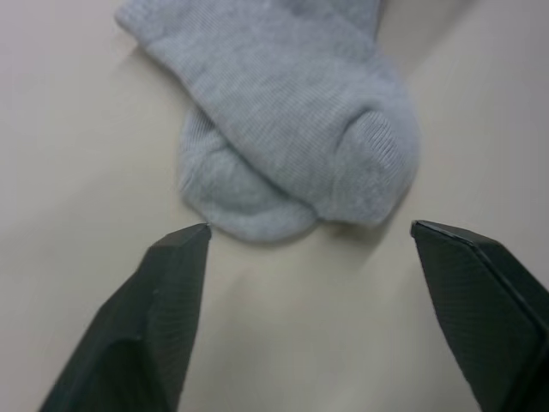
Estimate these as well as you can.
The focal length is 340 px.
Prompt: What depth does the camera see the spot at (262, 136) at? In cm, please. Just the number.
Response: 11.9

Prompt: What depth does the camera see the spot at (406, 110) at? In cm, please. Just the number.
Response: 12.7

Prompt: What depth does the camera see the spot at (369, 141) at? In cm, please. Just the number.
Response: 11.1

Prompt: What depth does the camera see the spot at (494, 312) at? In cm, please. Just the number.
Response: 6.6

Prompt: What depth does the camera see the spot at (290, 30) at? In cm, please. Just the number.
Response: 13.9

Prompt: What depth does the camera see the spot at (267, 101) at? In cm, please. Just the number.
Response: 12.1

Prompt: Give me the range from the camera to the spot at (330, 52). In cm, please. Just the number.
Response: 13.5

